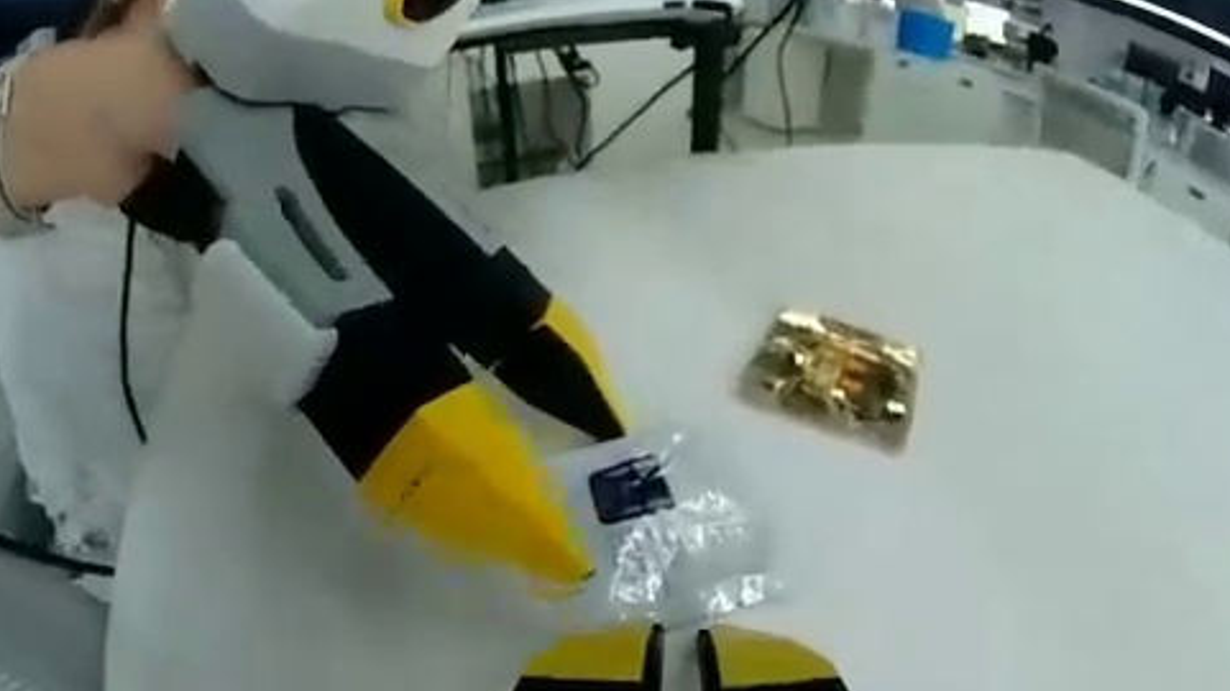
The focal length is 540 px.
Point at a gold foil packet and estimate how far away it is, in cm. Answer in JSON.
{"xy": [829, 372], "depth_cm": 20.4}
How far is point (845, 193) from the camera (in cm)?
37.2
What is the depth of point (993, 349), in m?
0.225
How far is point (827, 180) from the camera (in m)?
0.393
